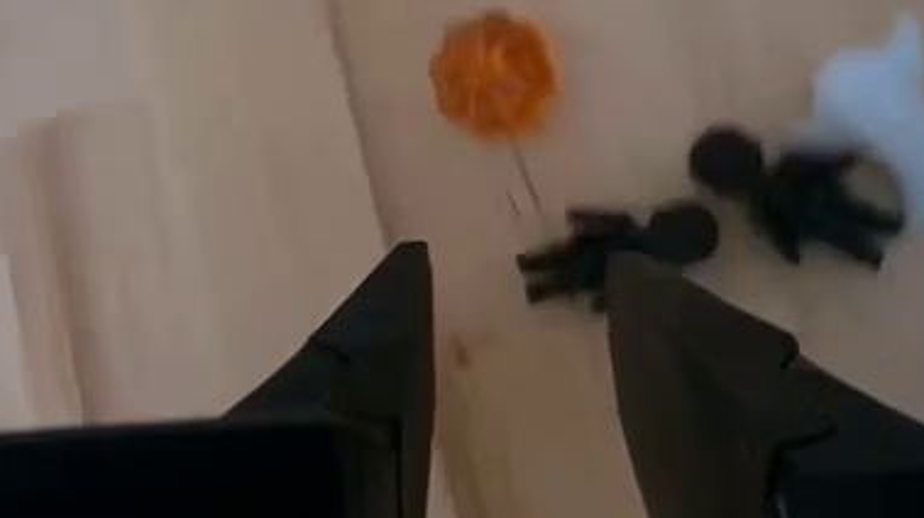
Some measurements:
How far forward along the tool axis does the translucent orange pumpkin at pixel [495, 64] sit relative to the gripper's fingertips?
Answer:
Approx. 4.8 centimetres.
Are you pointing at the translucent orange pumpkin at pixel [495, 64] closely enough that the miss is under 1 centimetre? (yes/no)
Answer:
No.
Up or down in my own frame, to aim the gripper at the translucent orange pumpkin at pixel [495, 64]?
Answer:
Up.
